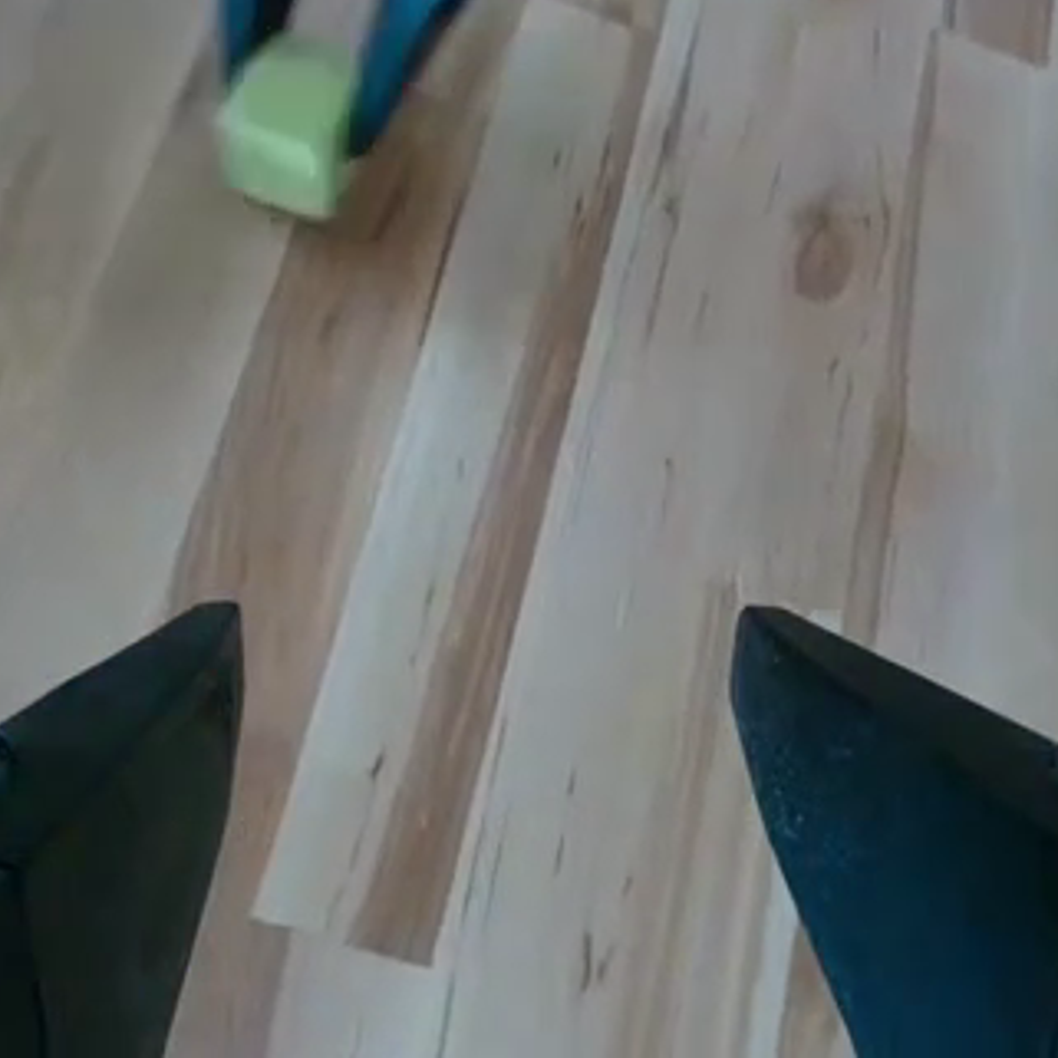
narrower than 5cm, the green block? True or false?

true

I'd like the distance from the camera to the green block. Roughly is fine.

27cm

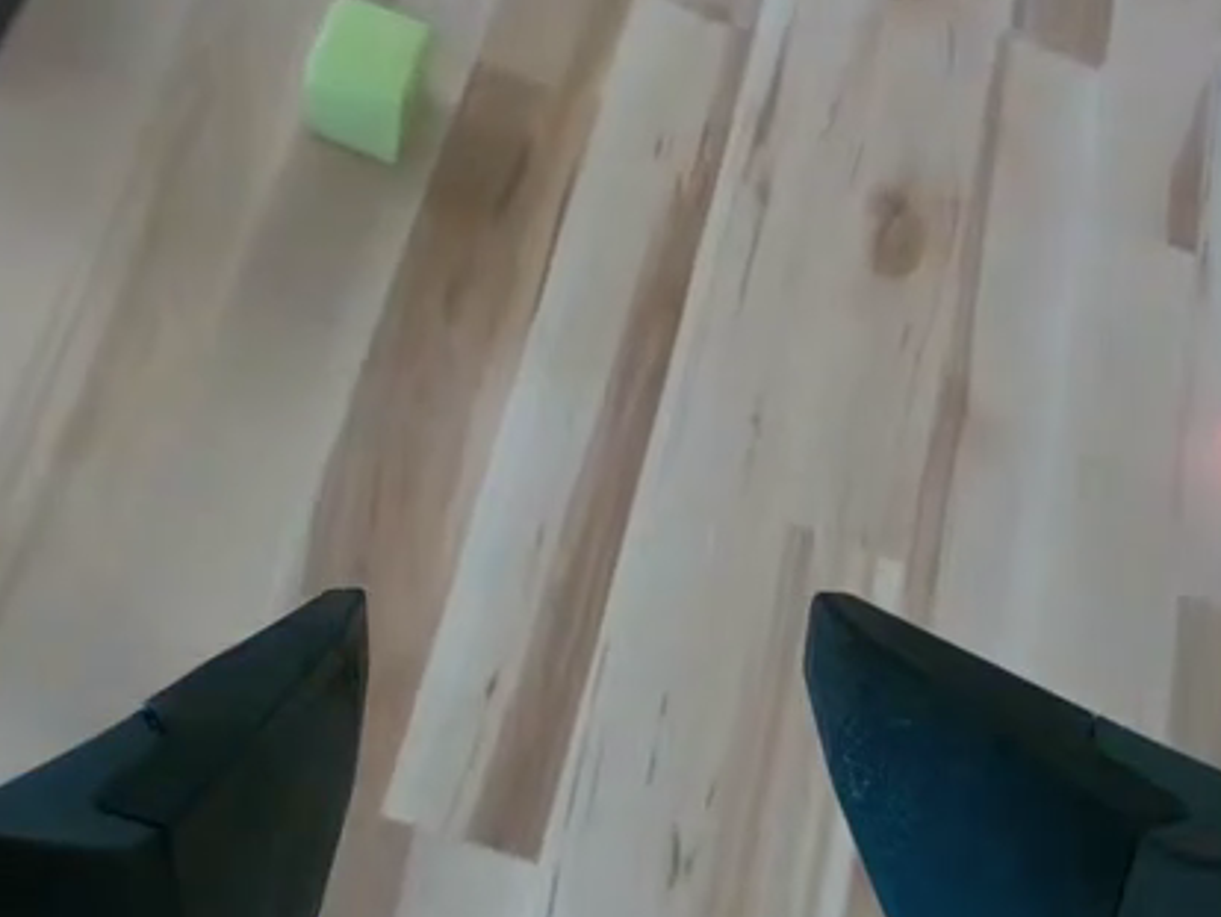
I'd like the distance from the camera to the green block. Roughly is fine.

27cm

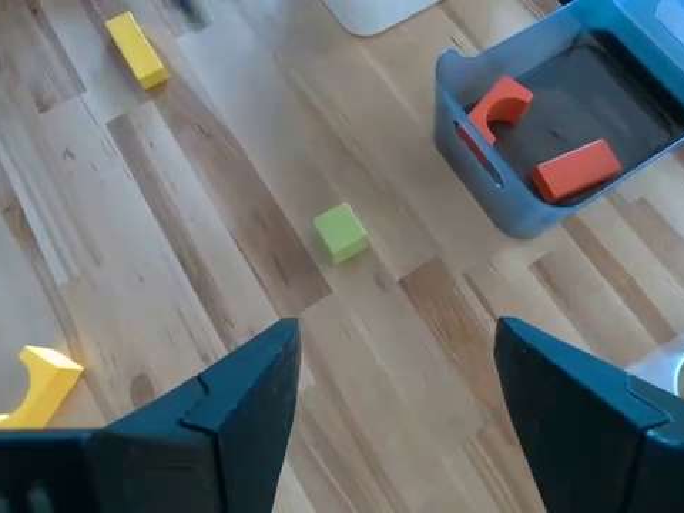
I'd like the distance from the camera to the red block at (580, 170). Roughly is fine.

36cm

